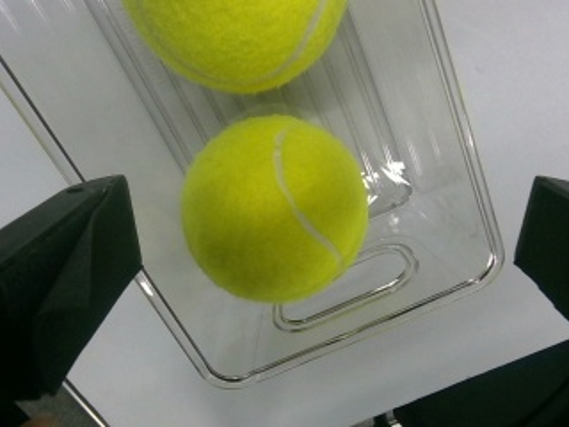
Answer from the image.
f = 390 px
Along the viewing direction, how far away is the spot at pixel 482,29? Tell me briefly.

Depth: 15.8 centimeters.

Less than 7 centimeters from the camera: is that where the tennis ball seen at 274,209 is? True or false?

false

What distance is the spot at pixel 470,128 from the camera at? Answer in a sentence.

The spot at pixel 470,128 sits about 17.2 centimeters away.

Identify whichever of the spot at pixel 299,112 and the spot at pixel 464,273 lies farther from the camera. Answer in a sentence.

The spot at pixel 464,273 is the more distant one.

